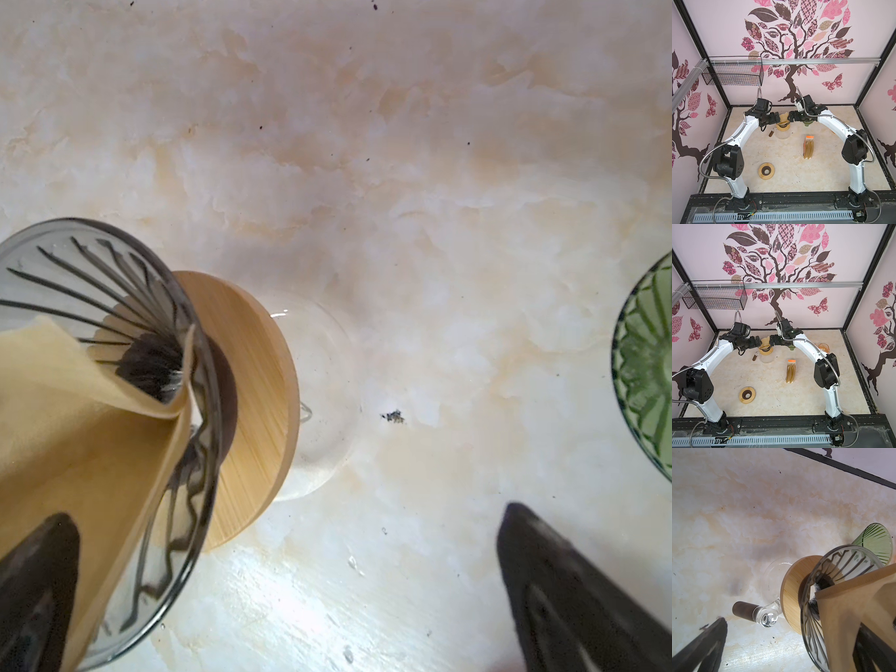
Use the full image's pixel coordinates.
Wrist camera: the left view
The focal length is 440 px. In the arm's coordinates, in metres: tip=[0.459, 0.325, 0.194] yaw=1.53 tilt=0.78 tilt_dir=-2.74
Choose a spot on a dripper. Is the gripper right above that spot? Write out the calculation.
Dripper: pixel (69, 274)
Where the gripper would land: (400, 437)
Error right in the picture ≈ -0.076 m
Error up in the picture ≈ 0.061 m
Picture right, in the arm's axes = (cos(yaw), sin(yaw)) = (cos(1.53), sin(1.53)) = (0.041, 0.999)
Picture up, in the arm's axes = (-sin(yaw), cos(yaw)) = (-0.999, 0.041)
Move = error right × picture right + error up × picture up = -0.076 × (0.041, 0.999) + 0.061 × (-0.999, 0.041) = (-0.064, -0.073) m
New position = tip + move = (0.459, 0.325) + (-0.064, -0.073) = (0.395, 0.252) m
Distance to move = √((-0.064)² + (-0.073)²) = 0.097 m
Lined up (within 0.02 m)? 0.097 ≥ 0.02, so no
